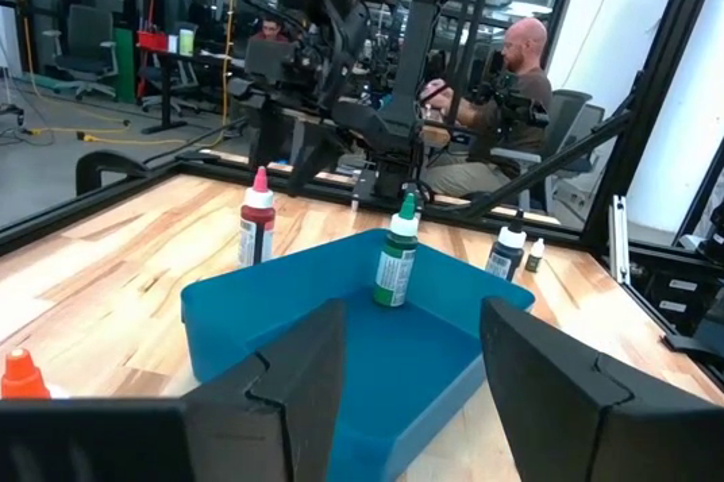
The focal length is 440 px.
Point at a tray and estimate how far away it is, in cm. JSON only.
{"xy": [415, 371], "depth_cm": 37.6}
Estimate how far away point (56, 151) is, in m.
3.154
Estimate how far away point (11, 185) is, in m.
2.509
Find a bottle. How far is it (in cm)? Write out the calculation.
Location: (399, 247)
Edge pixels: (386, 306), (412, 193)
Apparent size = sqrt((412 - 386)^2 + (306 - 193)^2) = 116 px
Real size: about 12.2 cm
Depth = focal length * real size / apparent size = 440 * 12.2 / 116 = 46.3 cm
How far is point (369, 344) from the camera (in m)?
0.402
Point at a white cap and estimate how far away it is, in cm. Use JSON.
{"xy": [511, 238], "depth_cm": 47.2}
